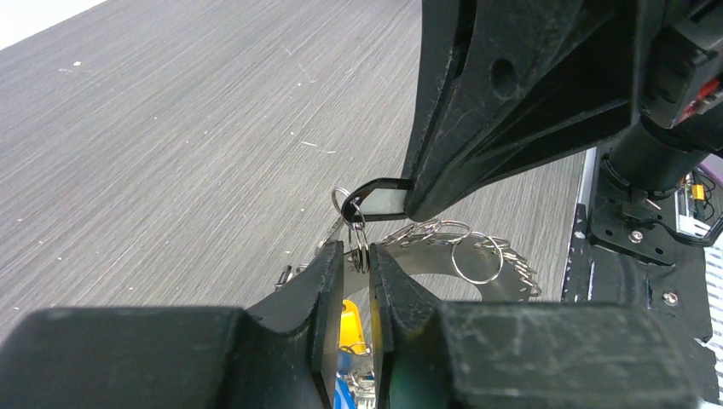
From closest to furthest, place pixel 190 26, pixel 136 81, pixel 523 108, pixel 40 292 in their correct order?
pixel 523 108, pixel 40 292, pixel 136 81, pixel 190 26

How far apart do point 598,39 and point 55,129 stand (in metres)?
0.483

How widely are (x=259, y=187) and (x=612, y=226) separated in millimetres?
323

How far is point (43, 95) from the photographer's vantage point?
0.417 metres

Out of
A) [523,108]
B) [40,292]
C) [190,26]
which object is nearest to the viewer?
[523,108]

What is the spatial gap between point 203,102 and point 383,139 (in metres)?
0.211

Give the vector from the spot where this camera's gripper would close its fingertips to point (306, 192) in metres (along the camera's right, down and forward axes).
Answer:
(-0.049, -0.031, 0.196)

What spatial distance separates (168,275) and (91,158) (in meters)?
0.170

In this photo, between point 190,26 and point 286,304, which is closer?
point 286,304

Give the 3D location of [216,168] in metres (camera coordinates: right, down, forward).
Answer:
(-0.141, -0.038, 0.360)

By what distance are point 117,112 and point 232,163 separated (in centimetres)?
16.1

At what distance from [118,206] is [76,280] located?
73mm

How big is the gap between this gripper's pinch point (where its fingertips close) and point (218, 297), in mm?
176

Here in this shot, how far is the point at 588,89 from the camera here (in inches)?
3.90

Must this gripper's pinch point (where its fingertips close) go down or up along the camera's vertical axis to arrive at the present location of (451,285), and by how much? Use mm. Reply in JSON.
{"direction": "down", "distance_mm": 45}

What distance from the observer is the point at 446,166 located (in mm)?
112

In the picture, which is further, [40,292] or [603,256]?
[603,256]

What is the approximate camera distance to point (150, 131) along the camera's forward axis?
38.8cm

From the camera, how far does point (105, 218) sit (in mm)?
320

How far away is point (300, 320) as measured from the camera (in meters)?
0.071

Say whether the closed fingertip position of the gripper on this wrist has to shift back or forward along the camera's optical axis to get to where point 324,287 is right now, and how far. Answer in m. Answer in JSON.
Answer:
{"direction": "back", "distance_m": 0.053}

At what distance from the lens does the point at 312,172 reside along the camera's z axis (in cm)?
36.1

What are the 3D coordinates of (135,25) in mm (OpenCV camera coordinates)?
(-321, -259, 519)

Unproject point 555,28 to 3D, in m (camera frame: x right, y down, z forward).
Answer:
(0.034, -0.031, 0.064)

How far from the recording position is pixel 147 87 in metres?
0.433

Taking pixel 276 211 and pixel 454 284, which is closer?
pixel 454 284

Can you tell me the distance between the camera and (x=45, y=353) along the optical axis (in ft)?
0.105
